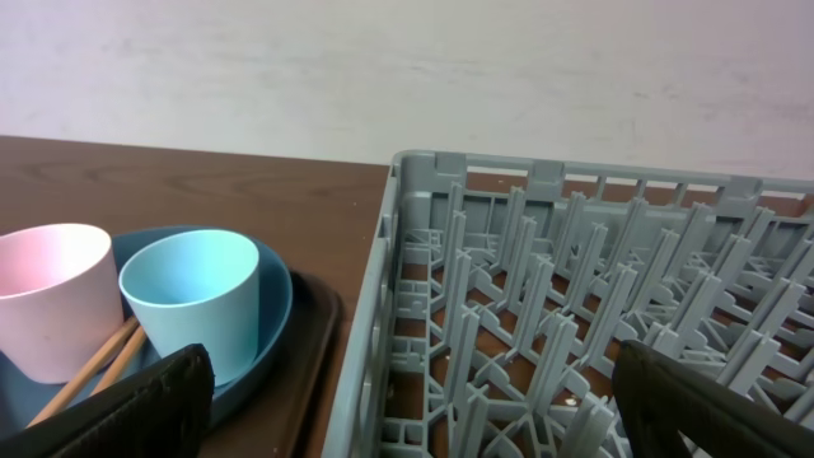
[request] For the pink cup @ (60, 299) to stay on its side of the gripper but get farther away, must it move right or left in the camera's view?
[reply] left
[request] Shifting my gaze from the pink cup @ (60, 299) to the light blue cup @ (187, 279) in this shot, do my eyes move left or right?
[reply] right
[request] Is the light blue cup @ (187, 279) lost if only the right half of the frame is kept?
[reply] yes
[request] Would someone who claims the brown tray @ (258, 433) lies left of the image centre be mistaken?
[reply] no
